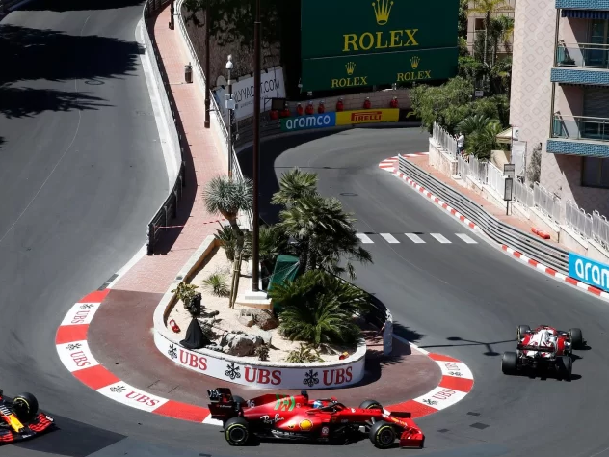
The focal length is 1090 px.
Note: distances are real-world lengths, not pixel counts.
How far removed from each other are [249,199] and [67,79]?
26.1m

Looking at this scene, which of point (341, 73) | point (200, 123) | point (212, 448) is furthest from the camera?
point (341, 73)

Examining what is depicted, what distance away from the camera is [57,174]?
45.3 meters

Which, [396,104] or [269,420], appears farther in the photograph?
[396,104]

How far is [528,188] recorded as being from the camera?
47660 millimetres

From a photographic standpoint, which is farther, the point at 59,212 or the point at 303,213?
the point at 59,212

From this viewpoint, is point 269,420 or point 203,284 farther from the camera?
point 203,284

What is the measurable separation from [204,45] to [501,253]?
109 feet

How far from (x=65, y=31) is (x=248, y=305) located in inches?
1543

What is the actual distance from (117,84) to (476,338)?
30059 millimetres

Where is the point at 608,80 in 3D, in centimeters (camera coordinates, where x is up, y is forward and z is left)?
(626, 4602, -1287)

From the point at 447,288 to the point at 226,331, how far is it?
36.6ft

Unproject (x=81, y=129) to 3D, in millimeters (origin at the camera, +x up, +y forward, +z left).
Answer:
(4591, 50841, 10367)

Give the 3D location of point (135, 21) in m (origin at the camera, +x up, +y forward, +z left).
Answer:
(13.23, 69.99, 10.83)

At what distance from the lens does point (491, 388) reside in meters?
29.7

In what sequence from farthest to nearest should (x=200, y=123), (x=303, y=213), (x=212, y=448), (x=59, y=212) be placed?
(x=200, y=123), (x=59, y=212), (x=303, y=213), (x=212, y=448)

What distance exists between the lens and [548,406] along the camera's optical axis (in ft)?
92.3

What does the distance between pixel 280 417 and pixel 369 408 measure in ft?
7.01

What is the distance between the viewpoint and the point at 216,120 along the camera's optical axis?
52.9 meters

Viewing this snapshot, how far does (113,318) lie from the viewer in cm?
3230

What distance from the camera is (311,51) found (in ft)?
236

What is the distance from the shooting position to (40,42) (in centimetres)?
6380

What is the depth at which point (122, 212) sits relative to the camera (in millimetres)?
41901
